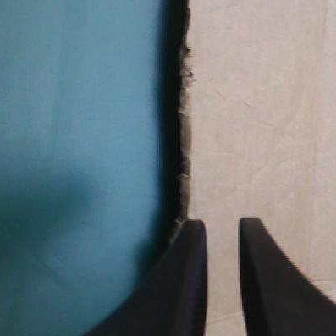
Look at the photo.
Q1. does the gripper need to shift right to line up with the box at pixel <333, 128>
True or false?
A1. true

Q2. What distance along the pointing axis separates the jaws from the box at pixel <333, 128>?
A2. 0.137 m

